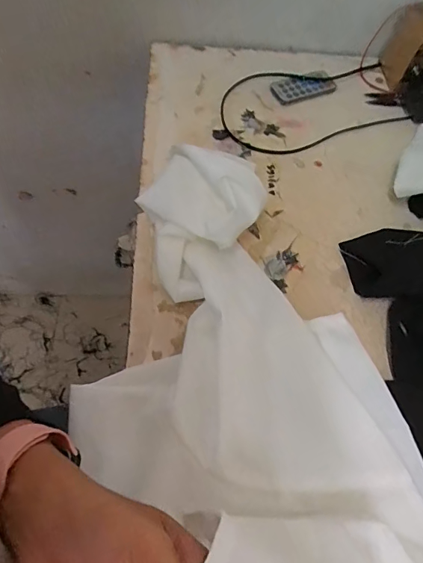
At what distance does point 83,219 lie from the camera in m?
0.98

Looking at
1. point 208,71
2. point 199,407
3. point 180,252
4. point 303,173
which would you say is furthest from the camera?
point 208,71

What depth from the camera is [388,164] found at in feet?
1.60

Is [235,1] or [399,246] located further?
[235,1]

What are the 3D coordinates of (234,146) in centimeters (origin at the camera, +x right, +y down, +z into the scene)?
(2.7, -15.7, 49.7)

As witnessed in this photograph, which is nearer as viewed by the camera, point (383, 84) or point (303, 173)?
point (303, 173)

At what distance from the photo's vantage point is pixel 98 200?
0.92 metres

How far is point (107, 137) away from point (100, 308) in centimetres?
56.5

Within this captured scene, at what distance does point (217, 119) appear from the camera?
512mm

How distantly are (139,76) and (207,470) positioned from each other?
56.2 centimetres

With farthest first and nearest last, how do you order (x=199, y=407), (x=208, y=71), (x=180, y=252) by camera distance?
(x=208, y=71)
(x=180, y=252)
(x=199, y=407)

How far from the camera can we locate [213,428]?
12.63 inches

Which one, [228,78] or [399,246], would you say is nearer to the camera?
[399,246]

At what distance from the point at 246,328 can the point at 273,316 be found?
0.03 metres

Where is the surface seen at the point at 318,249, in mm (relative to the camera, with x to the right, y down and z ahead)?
(109, -32, 434)

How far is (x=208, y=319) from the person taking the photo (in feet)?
1.17

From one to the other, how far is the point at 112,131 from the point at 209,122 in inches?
12.05

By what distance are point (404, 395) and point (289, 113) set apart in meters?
0.35

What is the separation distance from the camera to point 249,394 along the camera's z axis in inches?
13.11

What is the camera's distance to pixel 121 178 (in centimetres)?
87.2

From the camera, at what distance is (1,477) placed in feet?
0.78

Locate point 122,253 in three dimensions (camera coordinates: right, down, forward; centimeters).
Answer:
(-9.7, -3.1, 46.4)

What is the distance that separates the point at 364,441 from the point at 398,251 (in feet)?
0.64
